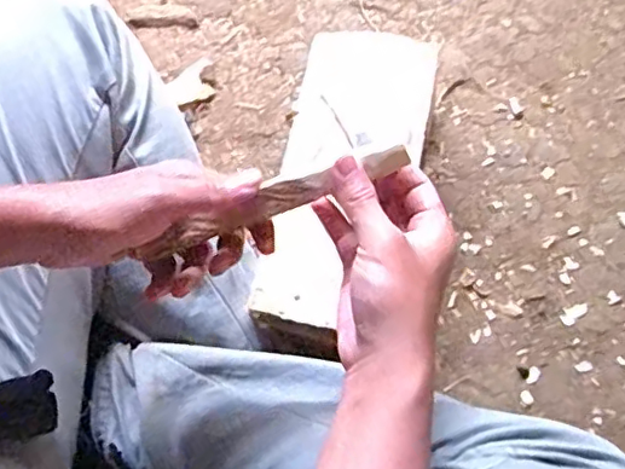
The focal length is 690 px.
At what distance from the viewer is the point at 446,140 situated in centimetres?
72.2

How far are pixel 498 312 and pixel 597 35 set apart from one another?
336 millimetres

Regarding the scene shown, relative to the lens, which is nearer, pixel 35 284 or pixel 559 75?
pixel 35 284

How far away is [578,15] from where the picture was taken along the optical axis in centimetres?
76.0

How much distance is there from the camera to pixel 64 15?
50.5 cm

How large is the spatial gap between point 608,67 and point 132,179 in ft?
1.846

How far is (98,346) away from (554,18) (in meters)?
0.586

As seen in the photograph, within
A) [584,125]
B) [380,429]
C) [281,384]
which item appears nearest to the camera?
[380,429]

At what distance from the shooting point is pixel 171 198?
0.399 metres

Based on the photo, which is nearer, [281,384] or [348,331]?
[348,331]

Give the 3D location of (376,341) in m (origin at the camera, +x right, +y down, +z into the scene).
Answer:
(0.036, 0.060, 0.386)

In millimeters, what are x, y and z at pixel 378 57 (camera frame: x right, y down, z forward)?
(60, -158, 615)

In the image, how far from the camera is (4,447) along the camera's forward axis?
1.450 ft

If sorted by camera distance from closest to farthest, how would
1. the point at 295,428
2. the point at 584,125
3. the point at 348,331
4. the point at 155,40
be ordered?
the point at 348,331 < the point at 295,428 < the point at 584,125 < the point at 155,40

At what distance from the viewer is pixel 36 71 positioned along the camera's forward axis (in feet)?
1.619

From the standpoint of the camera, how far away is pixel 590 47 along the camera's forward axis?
0.748m

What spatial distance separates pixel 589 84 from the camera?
28.94 inches

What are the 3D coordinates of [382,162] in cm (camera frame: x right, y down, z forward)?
(4.4, -4.5, 42.8)

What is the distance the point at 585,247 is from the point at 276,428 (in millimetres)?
372

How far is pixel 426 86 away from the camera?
0.607 metres

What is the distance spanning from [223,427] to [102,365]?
0.124 m

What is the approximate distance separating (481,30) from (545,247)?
0.847ft

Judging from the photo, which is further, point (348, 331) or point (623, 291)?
point (623, 291)
